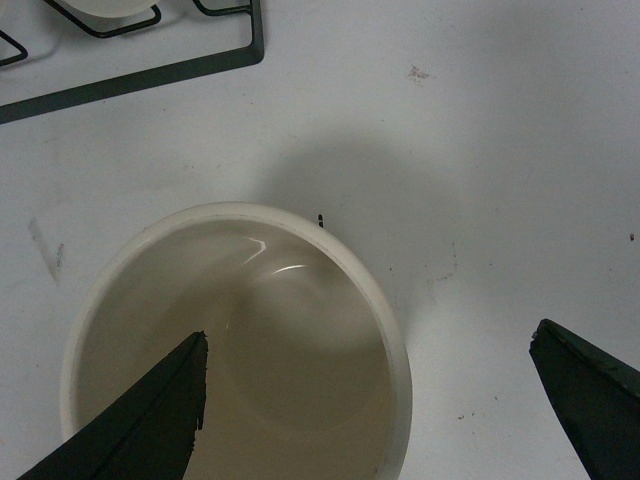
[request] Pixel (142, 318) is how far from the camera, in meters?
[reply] Looks like 0.129 m.
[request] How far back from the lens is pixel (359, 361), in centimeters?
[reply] That's 17.0 cm.
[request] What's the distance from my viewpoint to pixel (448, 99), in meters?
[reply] Depth: 0.183 m.
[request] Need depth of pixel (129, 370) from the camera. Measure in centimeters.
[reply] That's 12.5 cm.
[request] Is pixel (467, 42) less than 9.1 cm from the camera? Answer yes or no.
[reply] No
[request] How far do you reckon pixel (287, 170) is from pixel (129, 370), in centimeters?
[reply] My estimate is 11.2 cm.
